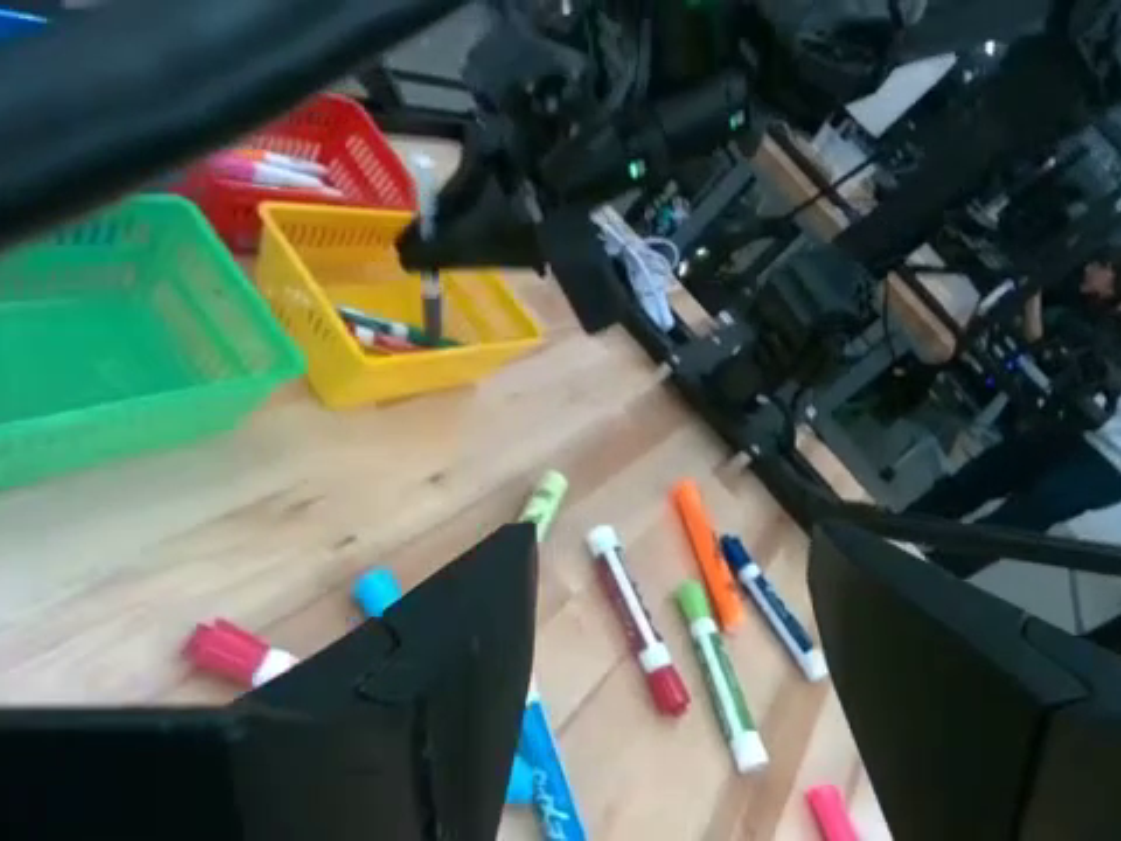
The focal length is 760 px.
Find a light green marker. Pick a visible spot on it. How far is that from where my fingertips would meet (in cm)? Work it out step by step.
Where the fingertips would meet: pixel (682, 560), depth ~ 11.0 cm
Light green marker: pixel (750, 755), depth ~ 43.7 cm
Forward = object depth - fingertip depth = 43.7 - 11.0 = 32.7 cm
Right of the fingertips ~ 7.0 cm
Down from the fingertips ~ 17.1 cm
Distance = sqrt(forward**2 + right**2 + down**2) = sqrt(32.7**2 + 7.0**2 + 17.1**2) = 37.6 cm
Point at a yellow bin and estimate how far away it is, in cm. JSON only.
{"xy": [330, 260], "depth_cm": 46.2}
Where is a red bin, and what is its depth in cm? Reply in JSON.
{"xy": [330, 131], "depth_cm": 53.0}
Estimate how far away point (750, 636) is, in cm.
53.2
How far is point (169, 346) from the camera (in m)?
0.37
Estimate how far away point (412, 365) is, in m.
0.41
